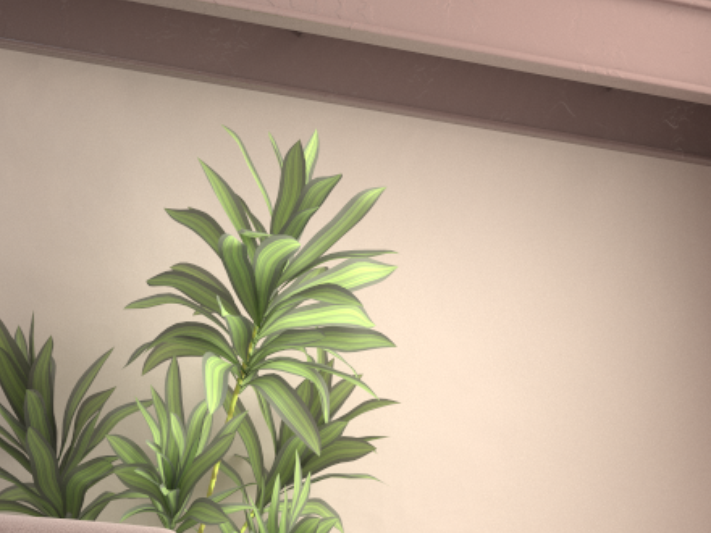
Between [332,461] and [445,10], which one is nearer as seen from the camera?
[445,10]

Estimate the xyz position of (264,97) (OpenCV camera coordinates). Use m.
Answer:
(-0.24, -0.42, 3.96)

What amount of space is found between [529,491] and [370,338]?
107 centimetres

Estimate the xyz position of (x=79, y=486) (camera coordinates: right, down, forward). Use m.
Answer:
(-0.63, 0.50, 3.32)

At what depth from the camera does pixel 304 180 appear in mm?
3243

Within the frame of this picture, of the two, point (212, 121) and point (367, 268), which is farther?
point (212, 121)

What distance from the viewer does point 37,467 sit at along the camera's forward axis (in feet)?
10.7

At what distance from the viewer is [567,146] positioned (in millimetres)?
4162

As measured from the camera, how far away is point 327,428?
11.5 ft

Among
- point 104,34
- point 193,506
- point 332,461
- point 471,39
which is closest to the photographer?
point 193,506

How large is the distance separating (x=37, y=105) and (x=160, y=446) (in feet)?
3.62

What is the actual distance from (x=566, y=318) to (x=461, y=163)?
0.51 meters

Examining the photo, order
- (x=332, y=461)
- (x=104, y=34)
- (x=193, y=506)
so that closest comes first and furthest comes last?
(x=193, y=506), (x=332, y=461), (x=104, y=34)

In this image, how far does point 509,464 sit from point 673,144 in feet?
3.30

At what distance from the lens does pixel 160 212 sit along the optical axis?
387 cm

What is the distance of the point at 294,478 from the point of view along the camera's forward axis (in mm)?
3341

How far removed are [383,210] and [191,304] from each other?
2.66 ft

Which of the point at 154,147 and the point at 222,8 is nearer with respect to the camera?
the point at 222,8

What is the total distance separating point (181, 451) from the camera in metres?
3.10

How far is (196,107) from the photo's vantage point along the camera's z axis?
154 inches

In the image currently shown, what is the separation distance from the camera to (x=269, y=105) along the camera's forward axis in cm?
397

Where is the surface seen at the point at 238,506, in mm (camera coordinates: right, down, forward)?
(-258, 522, 3183)

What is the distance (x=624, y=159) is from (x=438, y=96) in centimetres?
57
